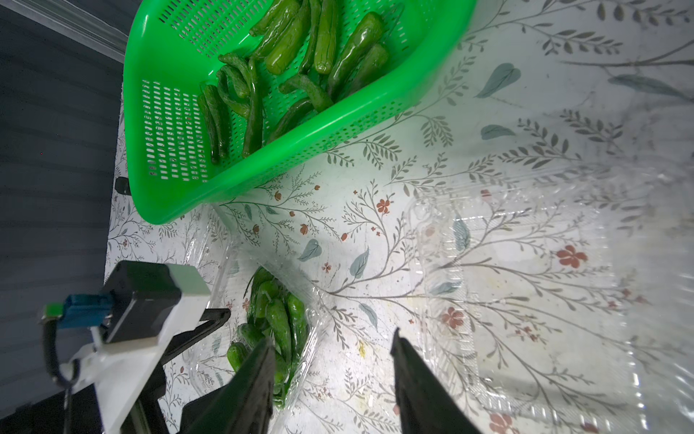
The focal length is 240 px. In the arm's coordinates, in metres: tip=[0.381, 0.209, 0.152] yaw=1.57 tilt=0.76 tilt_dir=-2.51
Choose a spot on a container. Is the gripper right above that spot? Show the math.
Container: pixel (553, 267)
Going straight down, the gripper lands at: (414, 291)
Offset right in the picture ≈ 0.097 m
Offset up in the picture ≈ 0.025 m
Picture right, in the arm's axes = (cos(yaw), sin(yaw)) = (cos(1.57), sin(1.57)) = (0.001, 1.000)
Picture up, in the arm's axes = (-sin(yaw), cos(yaw)) = (-1.000, 0.001)
Move = offset right × picture right + offset up × picture up = 0.097 × (0.001, 1.000) + 0.025 × (-1.000, 0.001) = (-0.025, 0.097) m
Target = tip + move = (0.381, 0.209) + (-0.025, 0.097) = (0.356, 0.306) m
Length of the move = √((-0.025)² + 0.097²) = 0.100 m
Lined up (within 0.02 m)? 0.100 ≥ 0.02, so no
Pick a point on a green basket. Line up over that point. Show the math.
Green basket: pixel (181, 32)
Going straight down, the gripper lands at: (414, 291)
Offset right in the picture ≈ -0.284 m
Offset up in the picture ≈ 0.308 m
Picture right, in the arm's axes = (cos(yaw), sin(yaw)) = (cos(1.57), sin(1.57)) = (0.001, 1.000)
Picture up, in the arm's axes = (-sin(yaw), cos(yaw)) = (-1.000, 0.001)
Move = offset right × picture right + offset up × picture up = -0.284 × (0.001, 1.000) + 0.308 × (-1.000, 0.001) = (-0.308, -0.284) m
Target = tip + move = (0.381, 0.209) + (-0.308, -0.284) = (0.073, -0.075) m
Length of the move = √((-0.308)² + (-0.284)²) = 0.419 m
Lined up to begin with (within 0.02 m)? 0.419 ≥ 0.02, so no
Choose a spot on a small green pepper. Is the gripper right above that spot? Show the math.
Small green pepper: pixel (210, 125)
Going straight down, the gripper lands at: (414, 291)
Offset right in the picture ≈ -0.264 m
Offset up in the picture ≈ 0.194 m
Picture right, in the arm's axes = (cos(yaw), sin(yaw)) = (cos(1.57), sin(1.57)) = (0.001, 1.000)
Picture up, in the arm's axes = (-sin(yaw), cos(yaw)) = (-1.000, 0.001)
Move = offset right × picture right + offset up × picture up = -0.264 × (0.001, 1.000) + 0.194 × (-1.000, 0.001) = (-0.194, -0.264) m
Target = tip + move = (0.381, 0.209) + (-0.194, -0.264) = (0.187, -0.055) m
Length of the move = √((-0.194)² + (-0.264)²) = 0.328 m
Lined up (within 0.02 m)? 0.328 ≥ 0.02, so no
